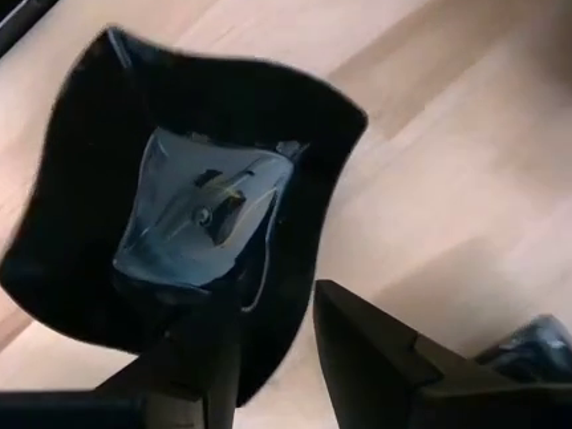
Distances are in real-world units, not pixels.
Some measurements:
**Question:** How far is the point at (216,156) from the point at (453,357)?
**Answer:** 10.0 cm

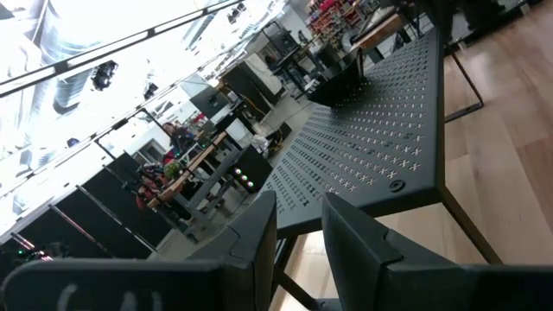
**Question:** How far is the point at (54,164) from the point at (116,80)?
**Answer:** 120.2 cm

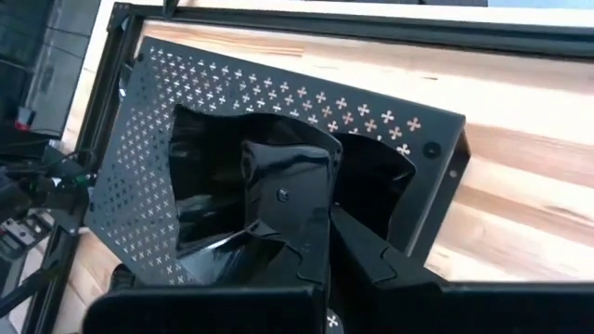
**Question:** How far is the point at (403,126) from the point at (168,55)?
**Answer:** 23.5 cm

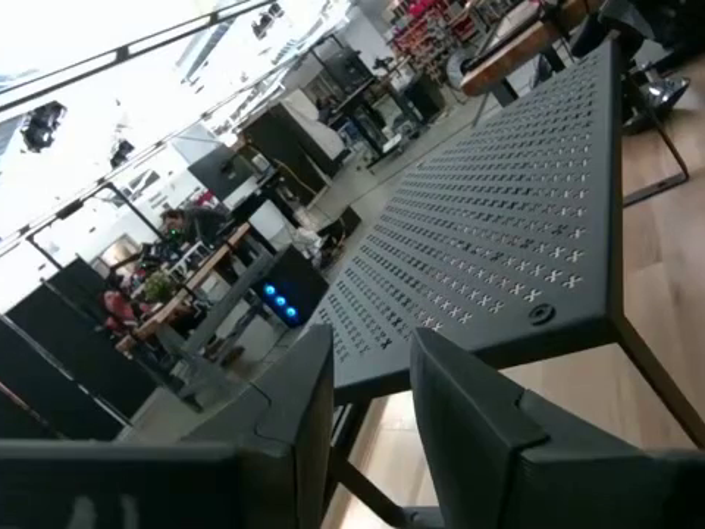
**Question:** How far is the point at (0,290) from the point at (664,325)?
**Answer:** 392.2 cm

